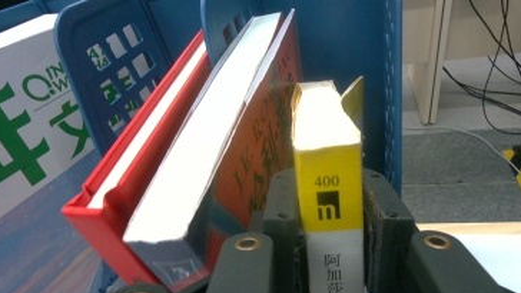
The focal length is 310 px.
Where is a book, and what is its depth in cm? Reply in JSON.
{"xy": [328, 202], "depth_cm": 7.7}
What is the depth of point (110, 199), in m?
0.076
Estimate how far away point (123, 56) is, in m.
0.198
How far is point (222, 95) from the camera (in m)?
0.121
